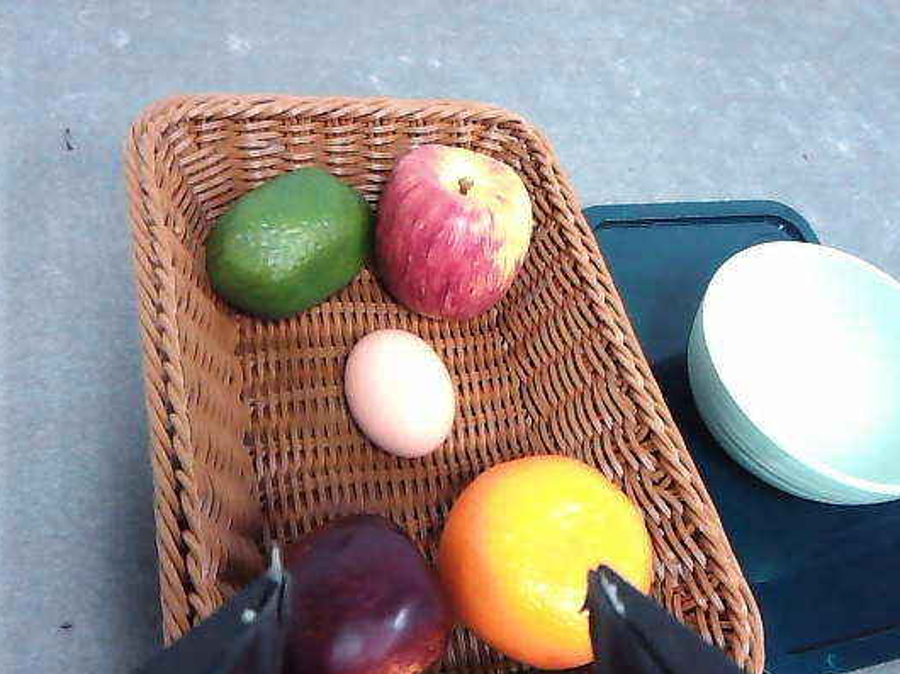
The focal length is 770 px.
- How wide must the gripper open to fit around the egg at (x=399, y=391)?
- Approx. 4.5cm.
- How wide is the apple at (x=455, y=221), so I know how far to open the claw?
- Approx. 6.8cm.
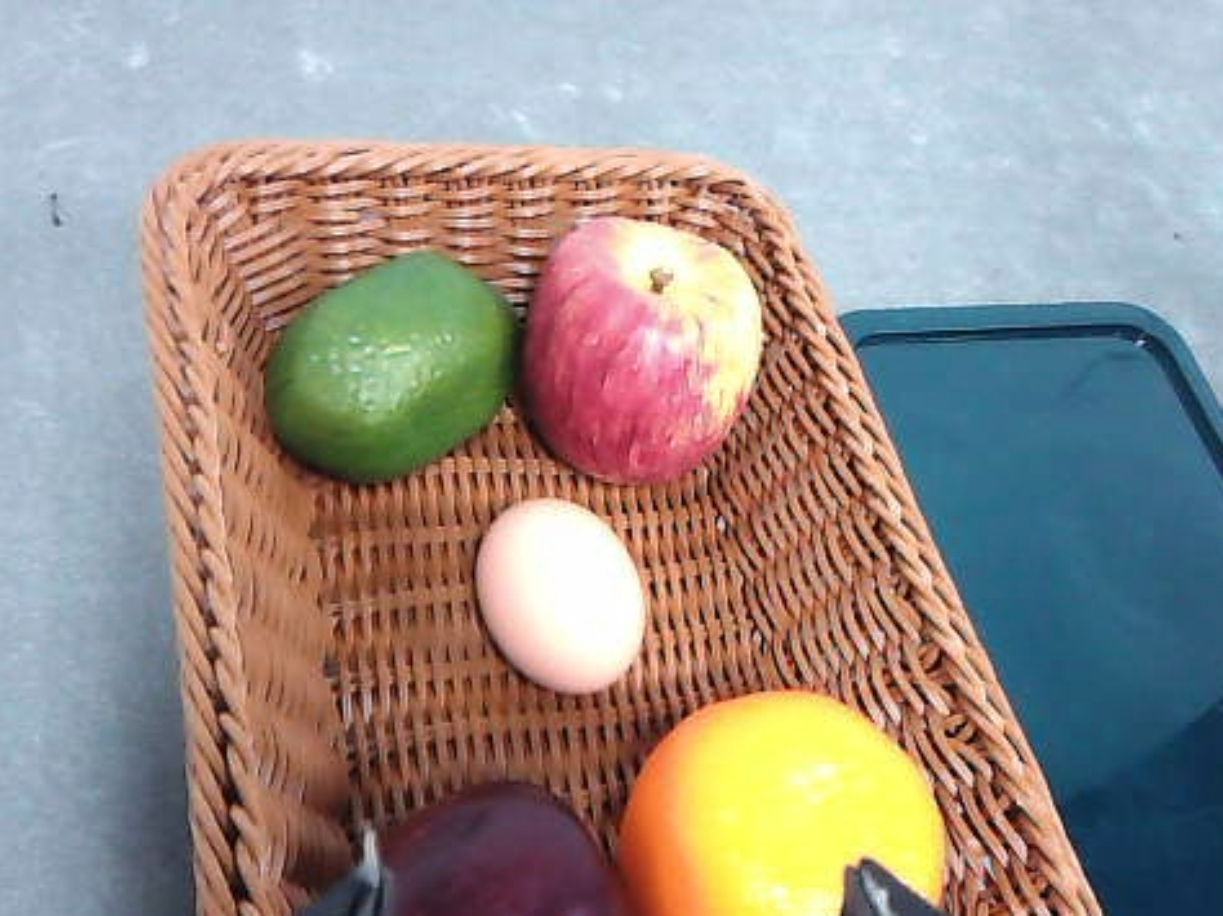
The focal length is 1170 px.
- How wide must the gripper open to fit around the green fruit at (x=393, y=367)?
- Approx. 5.2cm.
